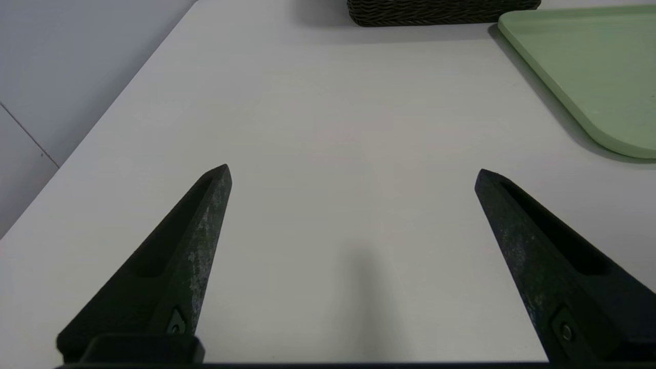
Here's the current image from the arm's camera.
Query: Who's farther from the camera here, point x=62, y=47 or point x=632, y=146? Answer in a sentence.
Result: Of the pair point x=62, y=47 and point x=632, y=146, the one farther out is point x=62, y=47.
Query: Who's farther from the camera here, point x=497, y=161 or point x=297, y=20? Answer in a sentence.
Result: Of the pair point x=497, y=161 and point x=297, y=20, the one farther out is point x=297, y=20.
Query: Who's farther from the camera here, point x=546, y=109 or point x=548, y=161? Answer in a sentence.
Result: Of the pair point x=546, y=109 and point x=548, y=161, the one farther out is point x=546, y=109.
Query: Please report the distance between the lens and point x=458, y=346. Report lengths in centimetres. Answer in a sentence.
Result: The depth of point x=458, y=346 is 16.0 centimetres.
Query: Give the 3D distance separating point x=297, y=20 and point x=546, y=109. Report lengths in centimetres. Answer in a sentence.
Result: A straight line from point x=297, y=20 to point x=546, y=109 would be 33.3 centimetres long.
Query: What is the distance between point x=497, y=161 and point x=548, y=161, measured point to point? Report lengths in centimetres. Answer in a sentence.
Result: The distance separating point x=497, y=161 and point x=548, y=161 is roughly 3.7 centimetres.
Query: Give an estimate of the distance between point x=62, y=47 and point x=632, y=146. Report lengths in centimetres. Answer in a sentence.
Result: A string stretched from point x=62, y=47 to point x=632, y=146 would measure 46.5 centimetres.
